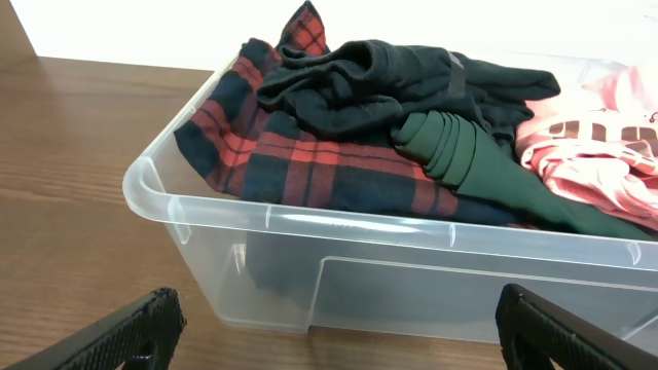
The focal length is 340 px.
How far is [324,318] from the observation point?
23.0 cm

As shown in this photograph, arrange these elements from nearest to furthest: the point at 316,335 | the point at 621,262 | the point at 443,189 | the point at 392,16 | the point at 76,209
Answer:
the point at 621,262 < the point at 443,189 < the point at 316,335 < the point at 76,209 < the point at 392,16

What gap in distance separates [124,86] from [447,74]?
51.7 cm

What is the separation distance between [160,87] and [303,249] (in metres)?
0.480

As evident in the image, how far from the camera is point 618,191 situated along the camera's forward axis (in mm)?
191

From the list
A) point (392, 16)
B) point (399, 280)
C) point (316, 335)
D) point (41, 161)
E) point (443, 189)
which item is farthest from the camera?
point (392, 16)

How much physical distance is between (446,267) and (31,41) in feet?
2.530

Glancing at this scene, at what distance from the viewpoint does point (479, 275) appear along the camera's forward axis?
177 mm

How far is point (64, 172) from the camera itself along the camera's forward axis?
35.6 cm

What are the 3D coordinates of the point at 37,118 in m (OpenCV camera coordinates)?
(-0.387, -0.089, 0.435)

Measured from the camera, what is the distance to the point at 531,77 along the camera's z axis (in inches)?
9.25

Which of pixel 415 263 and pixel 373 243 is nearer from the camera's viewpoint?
pixel 373 243

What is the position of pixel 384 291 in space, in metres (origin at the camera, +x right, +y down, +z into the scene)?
(0.031, 0.063, 0.198)

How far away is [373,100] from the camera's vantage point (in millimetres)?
205

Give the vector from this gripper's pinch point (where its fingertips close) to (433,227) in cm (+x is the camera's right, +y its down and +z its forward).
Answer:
(4.6, -1.5, 5.2)

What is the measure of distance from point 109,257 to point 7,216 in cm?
11.8

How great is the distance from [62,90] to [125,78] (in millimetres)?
89

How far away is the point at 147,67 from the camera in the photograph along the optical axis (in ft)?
1.921

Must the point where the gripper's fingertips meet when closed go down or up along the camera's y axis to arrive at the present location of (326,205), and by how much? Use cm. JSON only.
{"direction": "up", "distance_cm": 2.2}

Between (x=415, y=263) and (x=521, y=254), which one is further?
(x=415, y=263)

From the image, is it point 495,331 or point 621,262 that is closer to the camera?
point 621,262

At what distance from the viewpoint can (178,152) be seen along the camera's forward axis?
18.4 cm

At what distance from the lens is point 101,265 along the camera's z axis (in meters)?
0.272

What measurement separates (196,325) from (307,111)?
17.2 centimetres

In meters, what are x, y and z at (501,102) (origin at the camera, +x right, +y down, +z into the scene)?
(0.122, -0.060, 0.238)

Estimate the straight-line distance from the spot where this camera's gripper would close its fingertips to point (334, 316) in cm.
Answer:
14.3

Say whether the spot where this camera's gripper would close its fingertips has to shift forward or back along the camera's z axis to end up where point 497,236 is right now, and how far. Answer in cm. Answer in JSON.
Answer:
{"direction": "forward", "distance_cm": 5.2}
